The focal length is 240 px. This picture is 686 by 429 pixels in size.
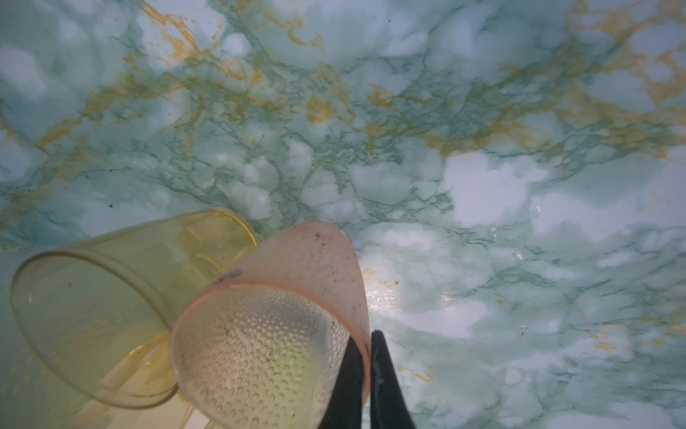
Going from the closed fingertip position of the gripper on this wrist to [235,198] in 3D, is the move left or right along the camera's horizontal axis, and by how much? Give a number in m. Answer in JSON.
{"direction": "left", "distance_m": 0.080}

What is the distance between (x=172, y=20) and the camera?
0.433 feet

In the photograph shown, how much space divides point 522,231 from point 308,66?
0.499 feet

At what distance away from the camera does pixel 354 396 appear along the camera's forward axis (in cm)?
6.4

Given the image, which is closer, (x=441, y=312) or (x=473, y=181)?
(x=473, y=181)

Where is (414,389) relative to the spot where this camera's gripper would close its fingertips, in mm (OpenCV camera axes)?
(45, 80, 93)

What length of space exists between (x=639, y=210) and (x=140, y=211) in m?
0.31

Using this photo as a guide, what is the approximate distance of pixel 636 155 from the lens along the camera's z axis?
0.413 feet

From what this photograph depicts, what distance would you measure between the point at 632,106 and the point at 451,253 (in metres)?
0.11

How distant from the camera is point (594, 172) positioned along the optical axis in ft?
0.43

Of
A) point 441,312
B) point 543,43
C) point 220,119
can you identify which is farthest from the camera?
point 441,312

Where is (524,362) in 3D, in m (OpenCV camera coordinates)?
(0.119, 0.101, 0.170)

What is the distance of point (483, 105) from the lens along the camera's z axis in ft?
0.42

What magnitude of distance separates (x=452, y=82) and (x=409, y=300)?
0.13m

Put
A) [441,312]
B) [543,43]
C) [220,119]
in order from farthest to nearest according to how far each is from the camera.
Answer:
[441,312] > [220,119] > [543,43]

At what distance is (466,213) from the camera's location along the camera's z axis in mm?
144

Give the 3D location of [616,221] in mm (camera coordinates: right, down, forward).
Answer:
(148, 7, 136)

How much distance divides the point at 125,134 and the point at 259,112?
0.09 meters

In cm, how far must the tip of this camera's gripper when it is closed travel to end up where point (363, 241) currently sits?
6.9

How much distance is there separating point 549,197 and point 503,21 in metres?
0.09

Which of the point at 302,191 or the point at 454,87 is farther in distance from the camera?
the point at 302,191

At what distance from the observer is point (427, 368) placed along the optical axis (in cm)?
18.1

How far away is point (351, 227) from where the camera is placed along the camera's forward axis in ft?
0.51

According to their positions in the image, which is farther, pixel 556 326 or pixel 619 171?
pixel 556 326

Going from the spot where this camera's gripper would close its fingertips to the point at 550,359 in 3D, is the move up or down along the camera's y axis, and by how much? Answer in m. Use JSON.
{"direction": "down", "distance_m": 0.047}

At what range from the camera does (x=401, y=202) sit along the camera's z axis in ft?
0.48

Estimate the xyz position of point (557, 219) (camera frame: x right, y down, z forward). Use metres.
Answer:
(0.117, 0.006, 0.140)
